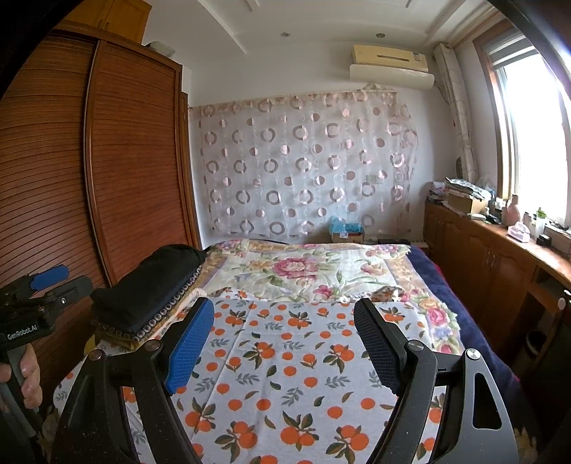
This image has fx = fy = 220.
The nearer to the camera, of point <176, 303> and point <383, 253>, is point <176, 303>.
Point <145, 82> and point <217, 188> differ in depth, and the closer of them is point <145, 82>.
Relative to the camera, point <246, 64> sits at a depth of 1.7 meters.
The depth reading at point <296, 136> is 1.9 meters.
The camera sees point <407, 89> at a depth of 1.5 meters.
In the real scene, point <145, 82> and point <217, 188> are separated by 1.4 meters, point to point.
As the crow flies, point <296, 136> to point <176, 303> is 1.8 meters.
